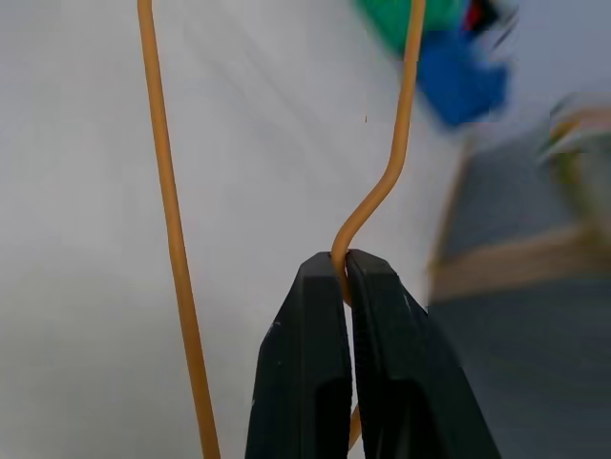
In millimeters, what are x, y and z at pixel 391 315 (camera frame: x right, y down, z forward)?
(16, 15, 68)

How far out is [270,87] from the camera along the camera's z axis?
11.67 inches

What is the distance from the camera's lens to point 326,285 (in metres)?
0.076

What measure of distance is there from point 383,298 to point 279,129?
0.776 feet

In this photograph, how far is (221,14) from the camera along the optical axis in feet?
0.917

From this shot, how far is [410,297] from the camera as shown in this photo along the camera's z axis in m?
0.073

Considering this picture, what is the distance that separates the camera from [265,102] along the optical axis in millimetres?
287

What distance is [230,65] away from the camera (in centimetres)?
27.1

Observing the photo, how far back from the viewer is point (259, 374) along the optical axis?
0.064m

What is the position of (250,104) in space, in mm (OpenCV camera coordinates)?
(-37, -91, 274)

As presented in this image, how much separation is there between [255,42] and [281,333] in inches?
11.39

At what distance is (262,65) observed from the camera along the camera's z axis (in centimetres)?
29.8

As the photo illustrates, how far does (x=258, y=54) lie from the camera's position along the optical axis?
298mm

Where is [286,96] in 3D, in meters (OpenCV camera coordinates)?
(-0.012, -0.109, 0.309)
